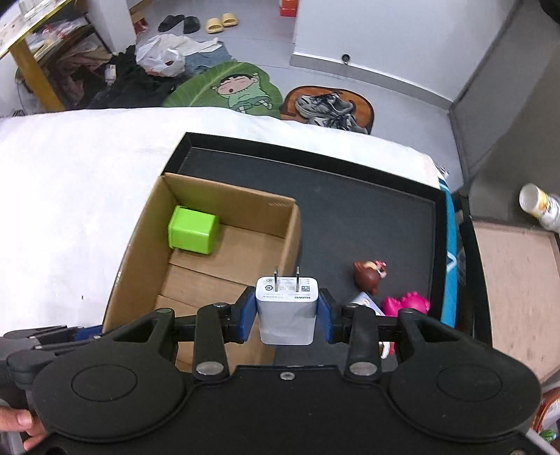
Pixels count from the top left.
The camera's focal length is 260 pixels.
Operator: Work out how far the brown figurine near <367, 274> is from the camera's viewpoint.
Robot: About 29.6 centimeters.
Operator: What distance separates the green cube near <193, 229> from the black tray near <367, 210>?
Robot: About 23.5 centimeters.
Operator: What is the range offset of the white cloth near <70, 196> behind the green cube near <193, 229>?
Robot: About 6.5 centimeters.
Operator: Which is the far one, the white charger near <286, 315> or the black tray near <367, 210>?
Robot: The black tray.
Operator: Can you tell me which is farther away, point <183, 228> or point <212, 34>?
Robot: Point <212, 34>.
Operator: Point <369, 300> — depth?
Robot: About 28.0 centimeters.
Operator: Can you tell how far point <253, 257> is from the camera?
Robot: About 32.0 centimeters.
